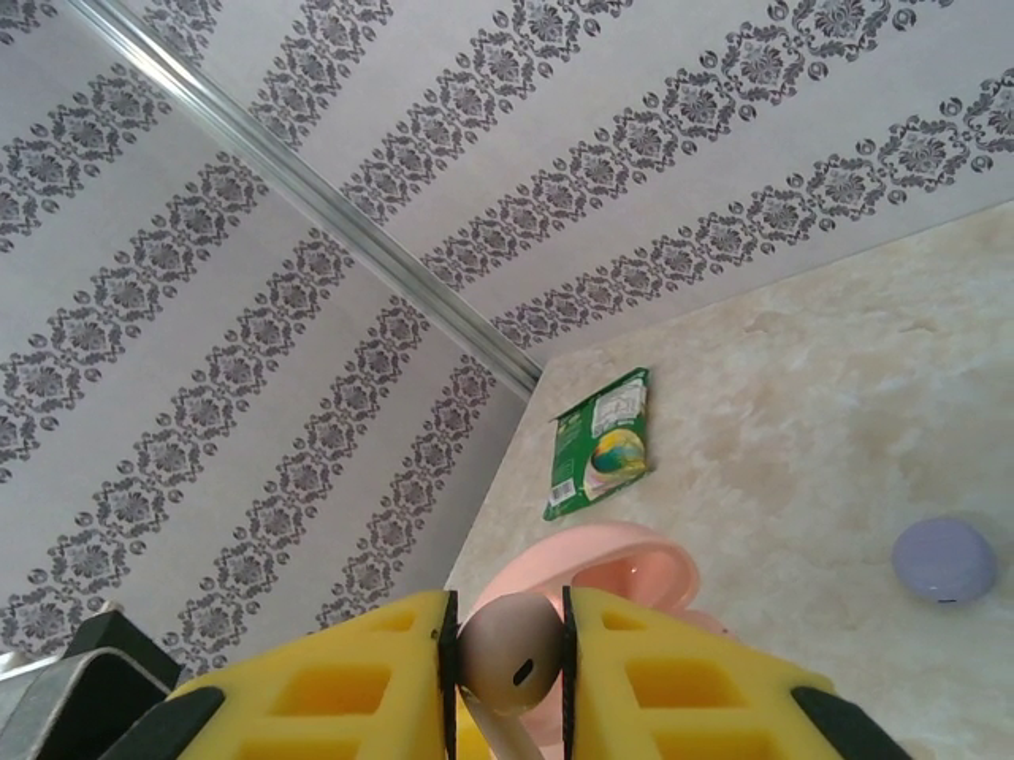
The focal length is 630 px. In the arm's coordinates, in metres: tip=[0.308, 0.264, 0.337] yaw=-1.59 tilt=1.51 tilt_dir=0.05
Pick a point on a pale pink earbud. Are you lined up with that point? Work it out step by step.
Pale pink earbud: pixel (510, 646)
Going straight down, the gripper lands at: (511, 621)
Error right in the image ≈ 0.003 m
Error up in the image ≈ -0.006 m
Image right, in the arm's axes = (cos(yaw), sin(yaw)) = (cos(-1.59), sin(-1.59)) = (-0.019, -1.000)
Image up, in the arm's axes = (-sin(yaw), cos(yaw)) = (1.000, -0.019)
Move = error right · image right + error up · image up = 0.003 · (-0.019, -1.000) + (-0.006) · (1.000, -0.019) = (-0.006, -0.003) m
Target = tip + move = (0.308, 0.264) + (-0.006, -0.003) = (0.302, 0.261) m
Distance to move = √((-0.006)² + (-0.003)²) = 0.007 m
Lined up (within 0.02 m)? 0.007 < 0.02, so yes
